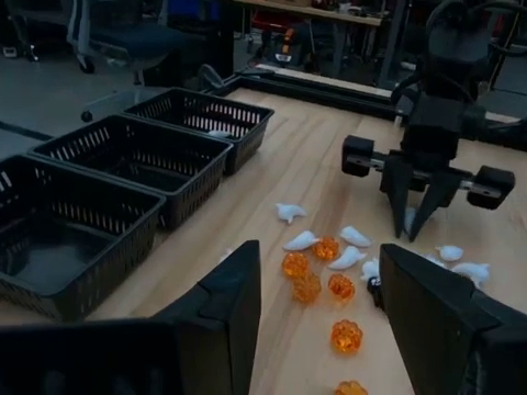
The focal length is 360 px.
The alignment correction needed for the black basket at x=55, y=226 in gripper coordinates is 23.4 centimetres to the left and 7.4 centimetres down.
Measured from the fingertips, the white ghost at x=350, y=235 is 24.1 centimetres away.
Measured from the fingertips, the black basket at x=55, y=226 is 31.1 centimetres away.
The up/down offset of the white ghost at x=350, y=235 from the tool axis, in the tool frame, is 9.5 centimetres down.
